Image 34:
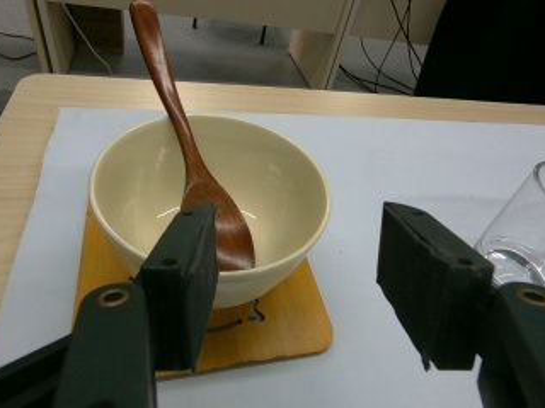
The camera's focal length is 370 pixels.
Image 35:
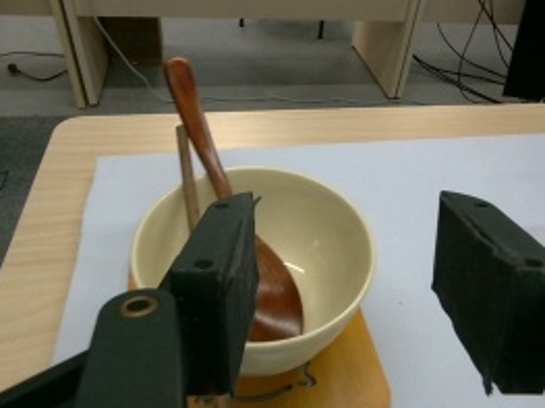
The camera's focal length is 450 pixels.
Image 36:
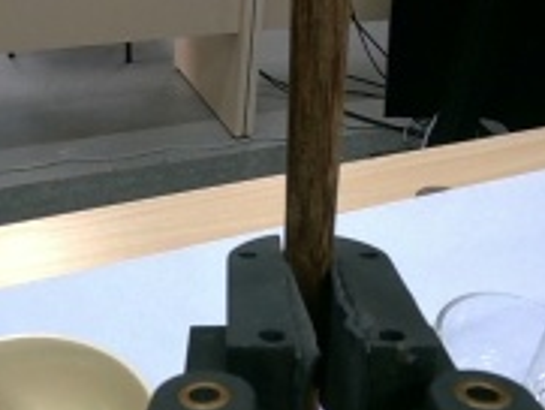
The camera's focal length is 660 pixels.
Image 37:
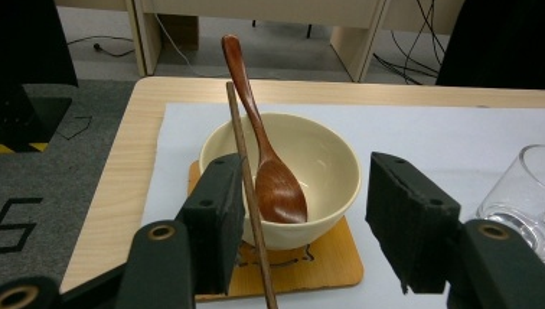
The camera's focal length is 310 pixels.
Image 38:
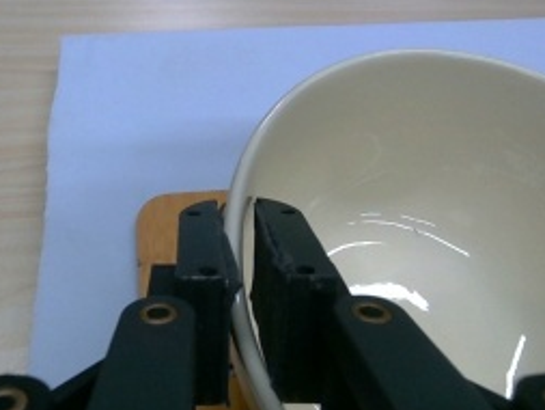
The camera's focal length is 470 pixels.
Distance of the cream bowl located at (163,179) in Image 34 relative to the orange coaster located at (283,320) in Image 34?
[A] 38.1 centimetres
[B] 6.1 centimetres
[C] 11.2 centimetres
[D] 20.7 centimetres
[C] 11.2 centimetres
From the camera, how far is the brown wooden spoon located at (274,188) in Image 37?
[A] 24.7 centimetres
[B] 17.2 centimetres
[A] 24.7 centimetres
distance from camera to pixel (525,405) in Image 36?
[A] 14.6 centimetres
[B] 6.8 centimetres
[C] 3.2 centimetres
[B] 6.8 centimetres
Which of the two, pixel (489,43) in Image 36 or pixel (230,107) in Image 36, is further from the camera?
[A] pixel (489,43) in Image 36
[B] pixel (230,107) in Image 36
[B] pixel (230,107) in Image 36
